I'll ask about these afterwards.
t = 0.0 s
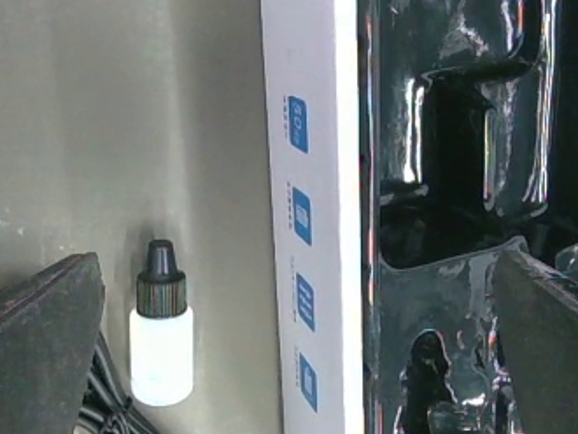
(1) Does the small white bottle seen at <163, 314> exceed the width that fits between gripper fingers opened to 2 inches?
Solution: no
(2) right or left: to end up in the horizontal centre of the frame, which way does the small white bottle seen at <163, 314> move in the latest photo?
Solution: right
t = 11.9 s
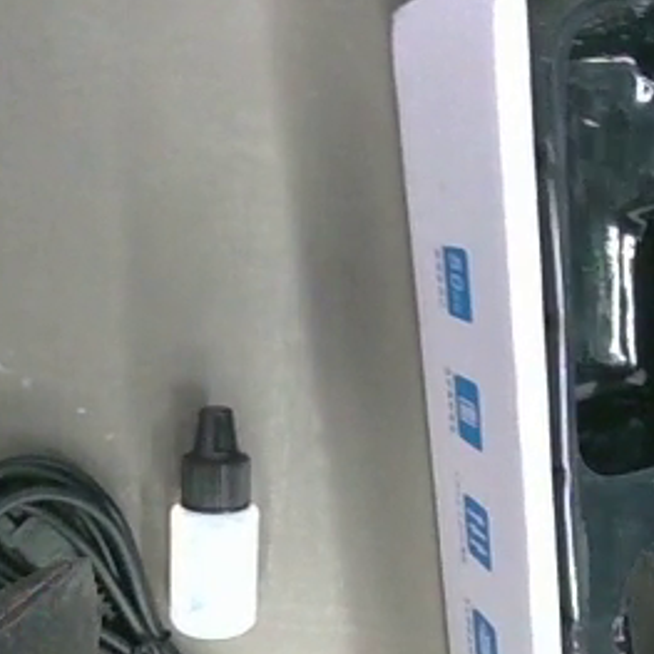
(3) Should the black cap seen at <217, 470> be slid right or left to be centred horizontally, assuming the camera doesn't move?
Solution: right
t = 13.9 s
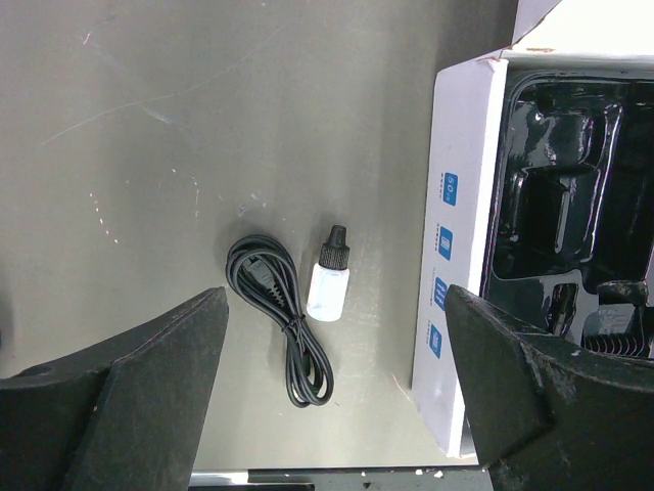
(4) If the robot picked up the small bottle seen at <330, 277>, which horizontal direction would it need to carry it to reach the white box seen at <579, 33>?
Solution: right
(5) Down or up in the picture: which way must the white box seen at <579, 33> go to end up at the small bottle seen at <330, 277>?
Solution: down
